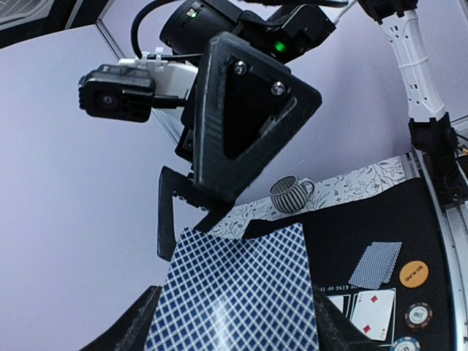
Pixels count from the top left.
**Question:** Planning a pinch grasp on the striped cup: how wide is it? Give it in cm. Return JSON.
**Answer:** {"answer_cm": 12.5}

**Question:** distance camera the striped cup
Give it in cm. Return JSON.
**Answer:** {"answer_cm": 63.3}

